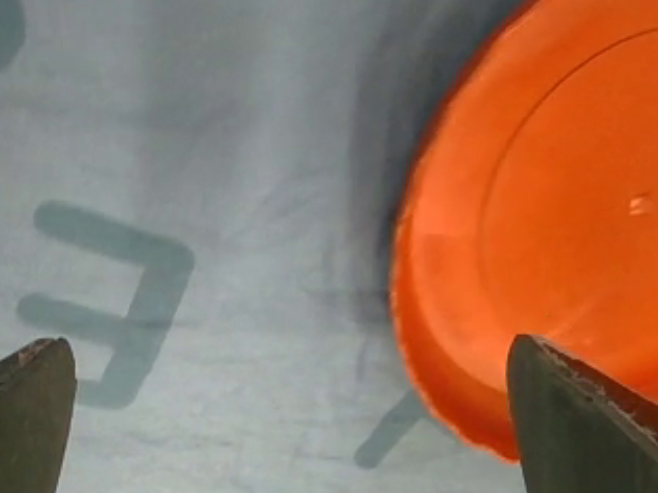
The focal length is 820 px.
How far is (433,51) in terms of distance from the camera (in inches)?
8.52

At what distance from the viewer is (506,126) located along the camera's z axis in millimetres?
224

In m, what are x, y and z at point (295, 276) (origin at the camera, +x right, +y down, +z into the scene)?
(-0.010, 0.009, 0.231)

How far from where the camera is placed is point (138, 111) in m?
0.200

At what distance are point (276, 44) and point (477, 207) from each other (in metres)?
0.074

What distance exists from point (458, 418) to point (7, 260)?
0.137 meters

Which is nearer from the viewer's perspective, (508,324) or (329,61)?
(329,61)

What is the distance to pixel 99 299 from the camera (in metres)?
0.216

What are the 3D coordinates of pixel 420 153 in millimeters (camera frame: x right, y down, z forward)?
(23, -23, 207)

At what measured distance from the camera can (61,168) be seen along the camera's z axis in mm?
200

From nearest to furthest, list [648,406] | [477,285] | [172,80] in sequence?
[648,406]
[172,80]
[477,285]

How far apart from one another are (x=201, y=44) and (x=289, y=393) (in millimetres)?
107

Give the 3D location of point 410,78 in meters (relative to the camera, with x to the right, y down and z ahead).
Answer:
(0.021, -0.044, 0.218)

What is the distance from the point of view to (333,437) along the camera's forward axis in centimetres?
25.9

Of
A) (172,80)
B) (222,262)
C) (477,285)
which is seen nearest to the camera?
(172,80)

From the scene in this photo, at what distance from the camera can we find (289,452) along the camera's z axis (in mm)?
256

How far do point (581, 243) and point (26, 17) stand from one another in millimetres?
168

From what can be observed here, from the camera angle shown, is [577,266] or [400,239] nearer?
[400,239]

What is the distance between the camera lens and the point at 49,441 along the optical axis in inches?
5.20

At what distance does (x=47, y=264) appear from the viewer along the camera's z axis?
8.20 inches

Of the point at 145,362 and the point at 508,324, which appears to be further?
the point at 508,324

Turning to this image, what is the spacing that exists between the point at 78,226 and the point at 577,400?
0.452 ft

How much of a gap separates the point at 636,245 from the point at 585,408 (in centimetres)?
16.0
